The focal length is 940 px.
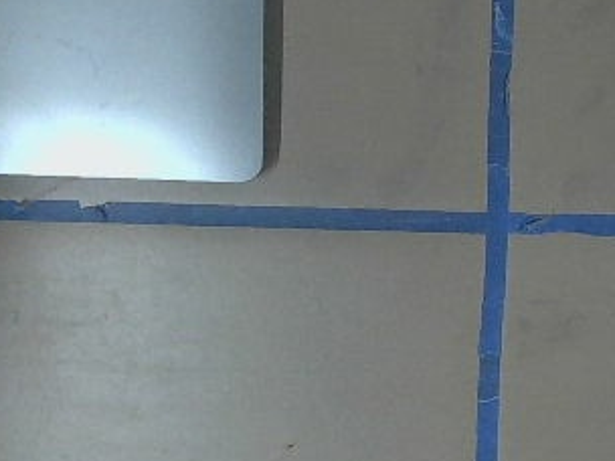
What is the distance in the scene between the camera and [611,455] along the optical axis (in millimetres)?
431

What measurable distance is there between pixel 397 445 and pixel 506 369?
64 mm

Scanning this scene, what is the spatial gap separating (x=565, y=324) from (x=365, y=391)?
0.325 ft

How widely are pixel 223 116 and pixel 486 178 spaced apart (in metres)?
0.120

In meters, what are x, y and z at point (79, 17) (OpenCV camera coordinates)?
(-0.097, -0.092, 0.425)

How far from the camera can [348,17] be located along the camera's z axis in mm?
419

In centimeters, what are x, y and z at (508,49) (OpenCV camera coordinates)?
(8.9, -8.1, 41.2)

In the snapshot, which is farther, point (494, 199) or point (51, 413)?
point (51, 413)

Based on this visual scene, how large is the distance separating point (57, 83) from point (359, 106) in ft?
0.431

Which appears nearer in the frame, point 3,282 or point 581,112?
point 581,112

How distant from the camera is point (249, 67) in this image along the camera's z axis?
42.0 cm

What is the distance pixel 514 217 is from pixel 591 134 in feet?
0.167

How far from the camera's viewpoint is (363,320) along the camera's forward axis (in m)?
0.437

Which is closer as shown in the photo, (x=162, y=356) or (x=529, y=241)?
(x=529, y=241)

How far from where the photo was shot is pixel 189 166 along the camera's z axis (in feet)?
1.408

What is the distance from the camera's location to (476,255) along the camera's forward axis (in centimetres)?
42.7

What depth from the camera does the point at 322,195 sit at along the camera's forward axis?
1.416ft

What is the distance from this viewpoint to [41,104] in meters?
0.433

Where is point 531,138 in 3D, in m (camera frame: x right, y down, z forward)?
(0.100, -0.042, 0.416)

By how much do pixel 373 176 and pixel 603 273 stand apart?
11.5cm

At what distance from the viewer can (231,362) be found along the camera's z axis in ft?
1.469
